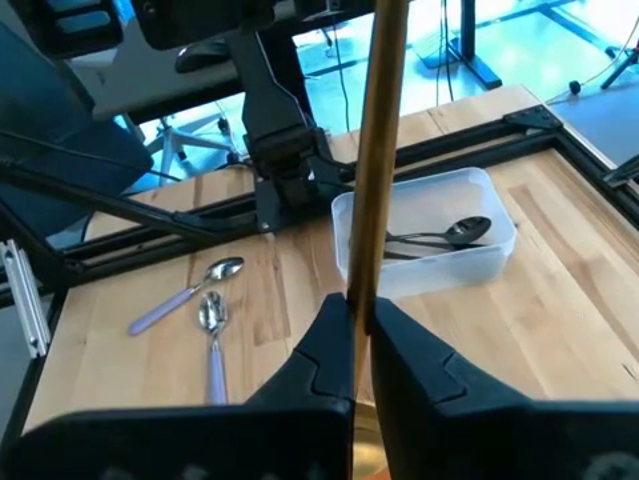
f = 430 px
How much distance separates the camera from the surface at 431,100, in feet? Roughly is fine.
7 ft
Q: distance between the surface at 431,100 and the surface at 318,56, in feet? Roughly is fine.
3 ft
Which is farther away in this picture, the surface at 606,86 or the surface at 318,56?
the surface at 318,56
